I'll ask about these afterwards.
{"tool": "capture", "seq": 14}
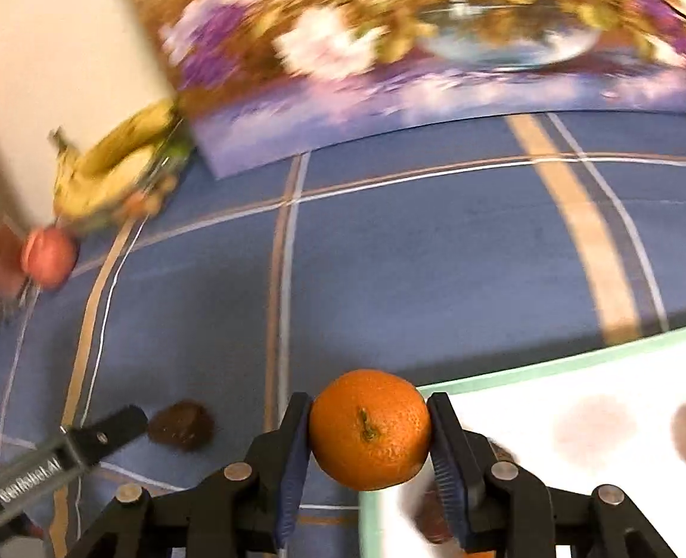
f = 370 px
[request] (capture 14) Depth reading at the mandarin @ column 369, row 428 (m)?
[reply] ~0.094m
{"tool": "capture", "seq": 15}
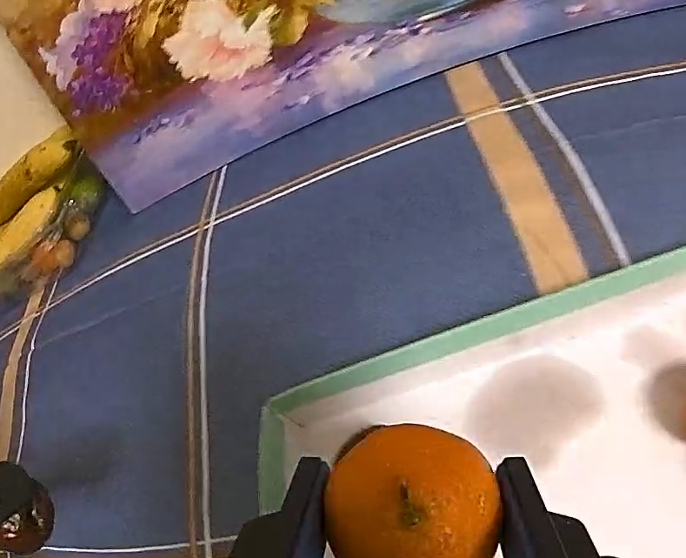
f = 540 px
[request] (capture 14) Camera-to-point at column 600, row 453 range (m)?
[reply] ~0.135m
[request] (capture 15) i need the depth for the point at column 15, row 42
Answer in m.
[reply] ~0.353m
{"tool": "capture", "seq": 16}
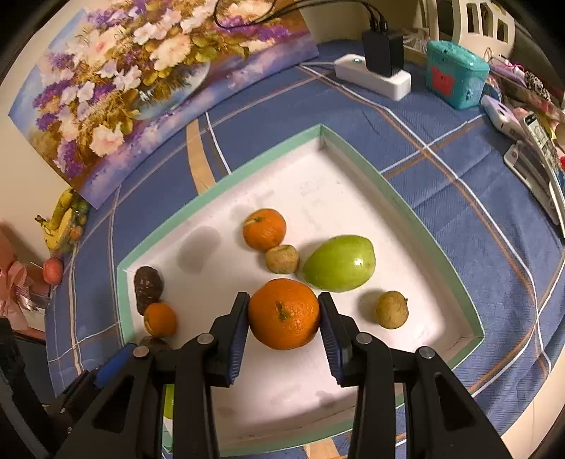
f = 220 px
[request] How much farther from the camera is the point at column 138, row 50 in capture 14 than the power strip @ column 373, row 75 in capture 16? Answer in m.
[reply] 0.104m
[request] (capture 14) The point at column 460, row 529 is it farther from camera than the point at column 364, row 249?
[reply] no
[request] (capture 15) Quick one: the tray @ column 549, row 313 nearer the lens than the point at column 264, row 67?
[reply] yes
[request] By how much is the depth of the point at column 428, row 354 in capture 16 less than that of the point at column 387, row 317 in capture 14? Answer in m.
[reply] 0.152m
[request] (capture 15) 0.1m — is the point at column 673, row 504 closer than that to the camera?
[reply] no
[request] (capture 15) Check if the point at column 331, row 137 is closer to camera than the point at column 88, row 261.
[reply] yes
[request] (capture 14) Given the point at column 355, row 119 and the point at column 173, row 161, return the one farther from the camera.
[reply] the point at column 173, row 161
